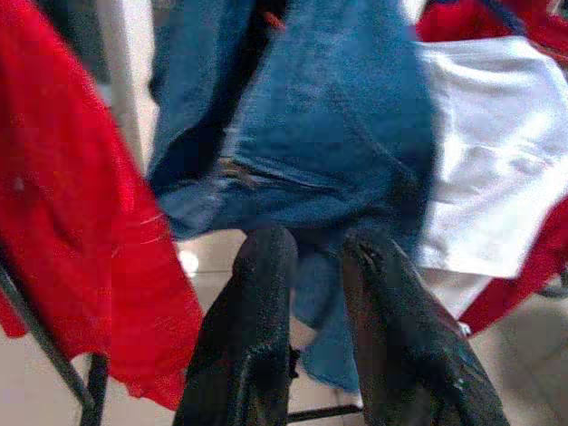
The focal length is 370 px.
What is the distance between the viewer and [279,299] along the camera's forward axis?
0.226 feet

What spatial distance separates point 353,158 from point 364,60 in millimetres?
63

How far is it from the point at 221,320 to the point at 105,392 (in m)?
0.822

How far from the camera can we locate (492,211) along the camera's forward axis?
12.18 inches

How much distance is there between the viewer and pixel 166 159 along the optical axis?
0.302 meters

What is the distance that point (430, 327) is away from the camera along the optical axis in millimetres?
61

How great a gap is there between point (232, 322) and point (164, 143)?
267mm

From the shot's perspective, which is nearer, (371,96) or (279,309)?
(279,309)

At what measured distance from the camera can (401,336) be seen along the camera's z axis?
6.1 centimetres

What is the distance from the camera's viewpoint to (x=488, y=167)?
28.6 cm

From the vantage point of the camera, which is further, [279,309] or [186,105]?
[186,105]

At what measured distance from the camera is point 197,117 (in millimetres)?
279

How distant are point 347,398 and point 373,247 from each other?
2.803 ft

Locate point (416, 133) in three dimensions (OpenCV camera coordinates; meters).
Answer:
(0.091, -0.054, 0.250)

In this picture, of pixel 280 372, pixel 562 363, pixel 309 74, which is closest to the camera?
pixel 280 372

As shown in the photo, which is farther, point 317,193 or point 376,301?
point 317,193

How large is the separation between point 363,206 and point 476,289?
187 millimetres

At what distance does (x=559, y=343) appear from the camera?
993 mm

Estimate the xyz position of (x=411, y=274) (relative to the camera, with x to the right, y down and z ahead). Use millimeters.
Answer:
(25, 12, 72)

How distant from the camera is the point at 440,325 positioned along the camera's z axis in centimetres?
6.1

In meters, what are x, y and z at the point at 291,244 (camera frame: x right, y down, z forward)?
(0.002, 0.008, 0.090)

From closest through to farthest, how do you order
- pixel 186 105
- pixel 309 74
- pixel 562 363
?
pixel 309 74 < pixel 186 105 < pixel 562 363

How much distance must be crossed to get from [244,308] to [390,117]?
21.0 centimetres
